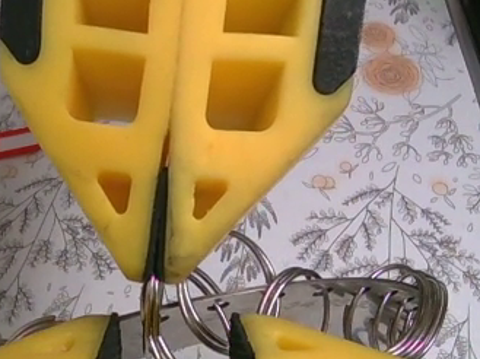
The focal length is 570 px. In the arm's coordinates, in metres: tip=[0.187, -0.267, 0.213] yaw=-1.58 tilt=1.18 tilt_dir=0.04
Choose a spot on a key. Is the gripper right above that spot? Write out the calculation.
Key: pixel (6, 145)
Going straight down, the gripper lands at: (177, 340)
Offset right in the image ~ -0.136 m
Offset up in the image ~ 0.216 m
Image right, in the arm's axes = (cos(yaw), sin(yaw)) = (cos(-1.58), sin(-1.58)) = (-0.009, -1.000)
Image up, in the arm's axes = (-sin(yaw), cos(yaw)) = (1.000, -0.009)
Move = offset right * image right + offset up * image up = -0.136 * (-0.009, -1.000) + 0.216 * (1.000, -0.009) = (0.217, 0.134) m
Goal = tip + move = (0.187, -0.267) + (0.217, 0.134) = (0.404, -0.133) m
Length of the move = sqrt(0.217**2 + 0.134**2) = 0.255 m
Lined up (within 0.02 m)? 0.255 >= 0.02, so no
